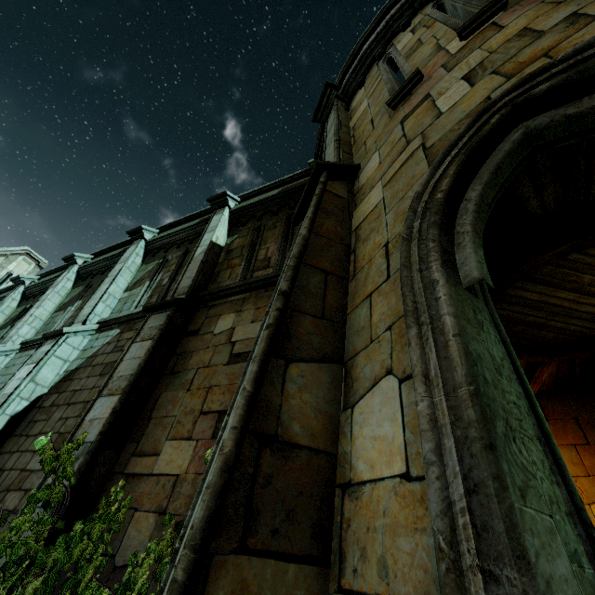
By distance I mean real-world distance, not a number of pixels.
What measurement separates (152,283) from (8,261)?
14.1 meters

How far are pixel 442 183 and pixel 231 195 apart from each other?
27.0 feet

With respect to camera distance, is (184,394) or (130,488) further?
(184,394)

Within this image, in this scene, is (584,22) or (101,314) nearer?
(584,22)

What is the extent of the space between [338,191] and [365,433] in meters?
3.21

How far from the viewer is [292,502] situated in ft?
5.27

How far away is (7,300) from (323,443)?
16485 mm

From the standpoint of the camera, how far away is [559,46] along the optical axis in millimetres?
2152

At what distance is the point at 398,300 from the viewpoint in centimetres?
201

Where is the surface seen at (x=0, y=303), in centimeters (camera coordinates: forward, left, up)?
(1273, 1271, -26)

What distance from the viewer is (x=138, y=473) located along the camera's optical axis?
4242 millimetres

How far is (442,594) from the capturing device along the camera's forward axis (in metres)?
0.91

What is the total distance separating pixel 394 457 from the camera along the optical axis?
144 centimetres

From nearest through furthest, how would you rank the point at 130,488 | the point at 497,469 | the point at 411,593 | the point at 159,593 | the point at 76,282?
the point at 497,469, the point at 411,593, the point at 159,593, the point at 130,488, the point at 76,282

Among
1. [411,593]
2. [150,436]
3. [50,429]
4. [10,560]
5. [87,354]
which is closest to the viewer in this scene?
[411,593]

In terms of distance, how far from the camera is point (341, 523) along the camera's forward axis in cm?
157

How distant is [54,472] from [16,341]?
325 inches

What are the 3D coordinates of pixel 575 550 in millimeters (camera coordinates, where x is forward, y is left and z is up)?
(1078, -1009, -918)

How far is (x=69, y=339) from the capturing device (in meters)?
7.59

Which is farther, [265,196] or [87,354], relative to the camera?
[265,196]

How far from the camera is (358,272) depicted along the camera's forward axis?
2826mm

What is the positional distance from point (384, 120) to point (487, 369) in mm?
4180

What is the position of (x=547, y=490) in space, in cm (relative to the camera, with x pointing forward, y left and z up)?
(118, -99, -77)
